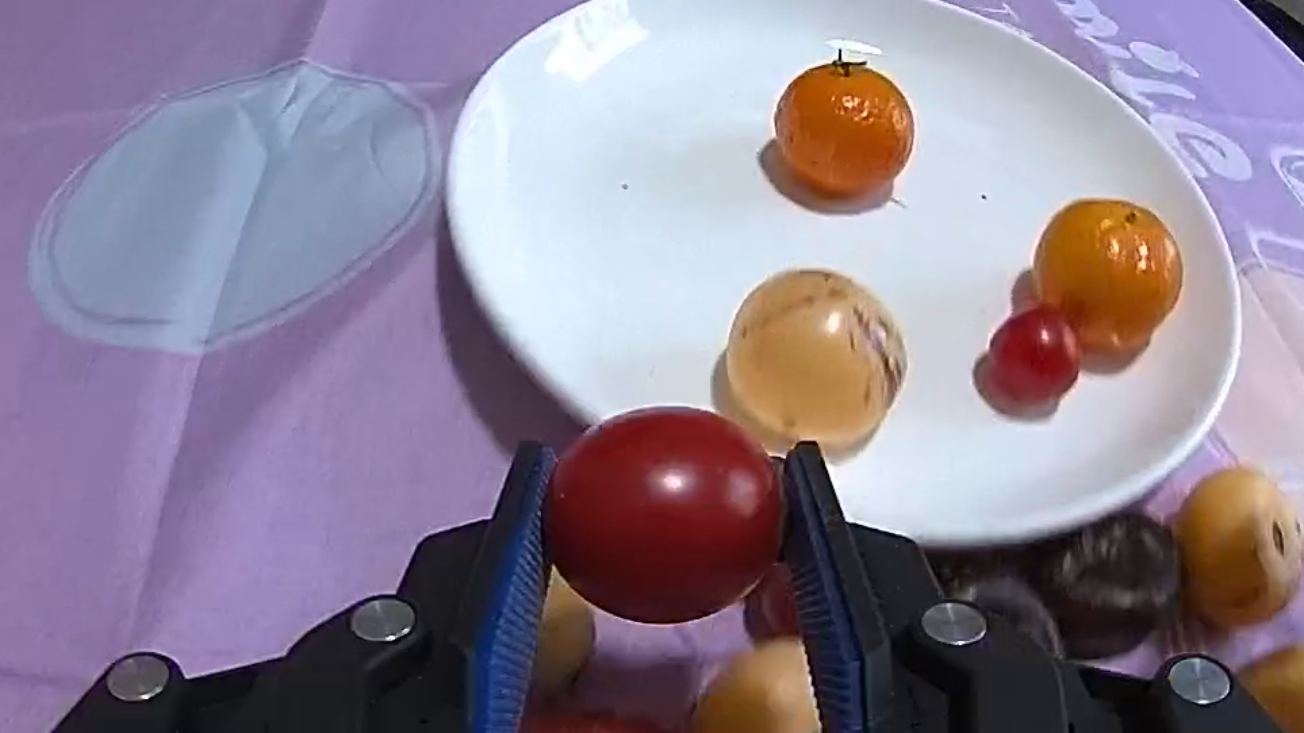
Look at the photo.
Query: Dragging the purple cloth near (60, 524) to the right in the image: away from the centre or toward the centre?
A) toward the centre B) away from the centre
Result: A
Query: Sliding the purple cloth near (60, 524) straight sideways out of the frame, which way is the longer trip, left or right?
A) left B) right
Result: B
